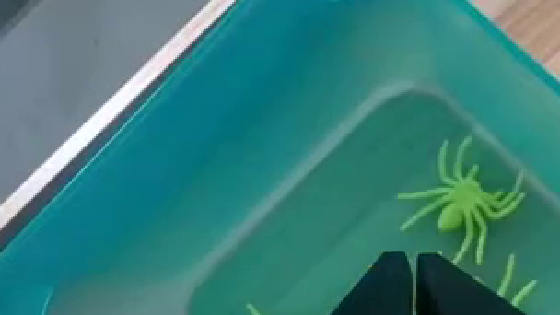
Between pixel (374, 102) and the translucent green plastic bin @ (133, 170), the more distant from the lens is pixel (374, 102).
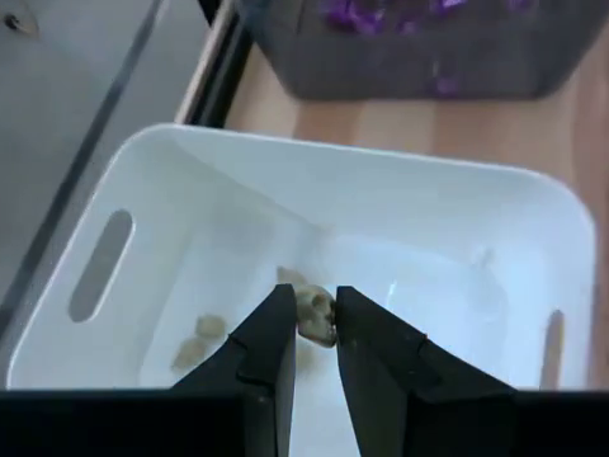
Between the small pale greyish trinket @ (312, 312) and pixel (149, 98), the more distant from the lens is pixel (149, 98).
